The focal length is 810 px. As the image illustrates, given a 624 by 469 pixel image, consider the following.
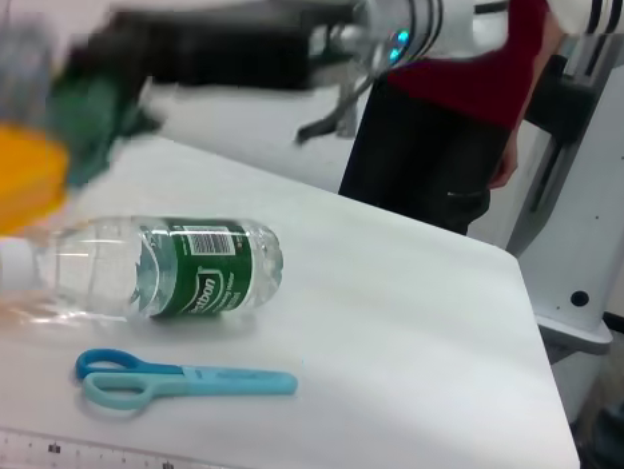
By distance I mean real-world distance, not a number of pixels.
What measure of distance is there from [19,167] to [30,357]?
17.1 cm

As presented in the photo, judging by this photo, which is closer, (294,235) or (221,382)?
(221,382)

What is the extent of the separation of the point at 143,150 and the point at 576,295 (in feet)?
5.249

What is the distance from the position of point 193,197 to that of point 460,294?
249mm

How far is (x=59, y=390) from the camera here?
40.2 cm

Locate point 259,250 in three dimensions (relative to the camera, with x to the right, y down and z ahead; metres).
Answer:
(-0.033, 0.010, 0.510)

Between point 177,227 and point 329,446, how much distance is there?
15.7cm

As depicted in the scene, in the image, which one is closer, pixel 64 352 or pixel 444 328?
pixel 64 352

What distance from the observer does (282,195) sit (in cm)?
80.8

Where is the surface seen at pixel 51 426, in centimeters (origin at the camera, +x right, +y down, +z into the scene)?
(-11.9, 8.8, 37.5)

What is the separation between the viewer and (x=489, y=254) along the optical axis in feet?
2.701

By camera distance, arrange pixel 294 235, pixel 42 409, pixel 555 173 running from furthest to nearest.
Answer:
pixel 555 173, pixel 294 235, pixel 42 409

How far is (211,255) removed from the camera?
484 mm

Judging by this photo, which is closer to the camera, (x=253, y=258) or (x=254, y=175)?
(x=253, y=258)

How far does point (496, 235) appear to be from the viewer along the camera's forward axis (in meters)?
2.265

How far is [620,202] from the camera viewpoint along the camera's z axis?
6.711 feet

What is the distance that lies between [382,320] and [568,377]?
171.5cm

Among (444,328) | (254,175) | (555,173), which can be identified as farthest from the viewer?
(555,173)

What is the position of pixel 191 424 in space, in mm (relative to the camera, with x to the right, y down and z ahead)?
(-60, 94, 409)

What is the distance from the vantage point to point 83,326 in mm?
467

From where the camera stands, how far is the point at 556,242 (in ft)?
6.905

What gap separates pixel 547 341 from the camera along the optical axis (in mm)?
2148

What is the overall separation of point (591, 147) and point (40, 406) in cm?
184.0
